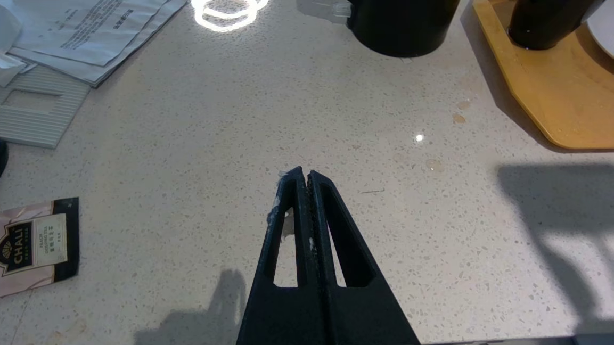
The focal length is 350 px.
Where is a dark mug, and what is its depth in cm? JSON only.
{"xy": [399, 27], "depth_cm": 43.3}
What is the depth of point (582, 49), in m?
0.467
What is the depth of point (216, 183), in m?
0.372
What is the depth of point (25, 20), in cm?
49.7
